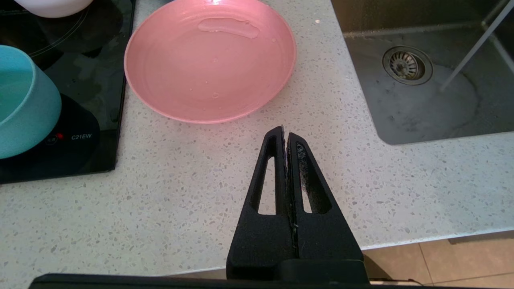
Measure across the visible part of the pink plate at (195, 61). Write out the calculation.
Real size ≈ 20.3 cm
Edge pixels: (124, 61), (294, 61)
Size in the image = 294 - 124 = 170 px
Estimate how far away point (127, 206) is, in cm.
25.9
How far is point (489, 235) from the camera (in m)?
0.257
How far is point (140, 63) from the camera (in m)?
0.321
